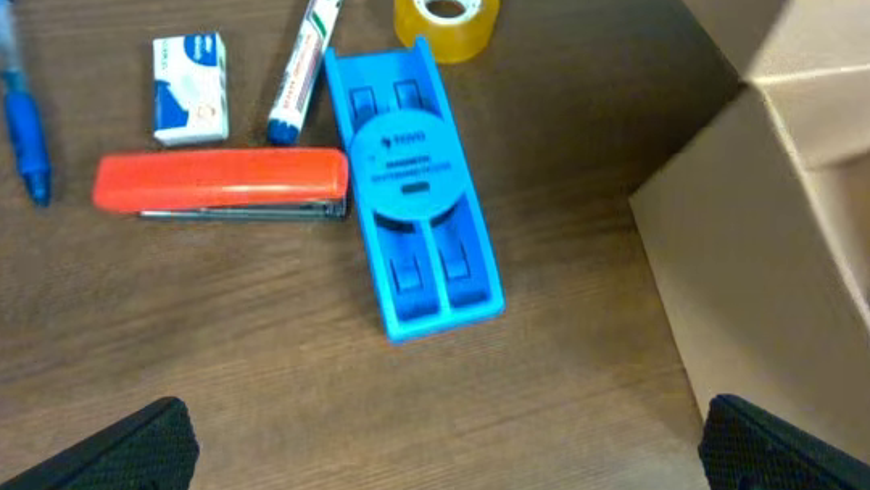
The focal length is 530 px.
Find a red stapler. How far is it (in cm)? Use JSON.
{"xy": [223, 184], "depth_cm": 21.1}
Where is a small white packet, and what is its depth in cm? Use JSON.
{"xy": [190, 87], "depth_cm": 24.2}
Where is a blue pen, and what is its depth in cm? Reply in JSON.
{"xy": [12, 100], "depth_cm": 23.6}
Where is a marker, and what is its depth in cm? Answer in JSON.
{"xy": [308, 44], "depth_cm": 25.8}
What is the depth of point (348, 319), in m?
0.237
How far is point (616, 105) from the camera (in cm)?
28.9
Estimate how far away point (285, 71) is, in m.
0.254
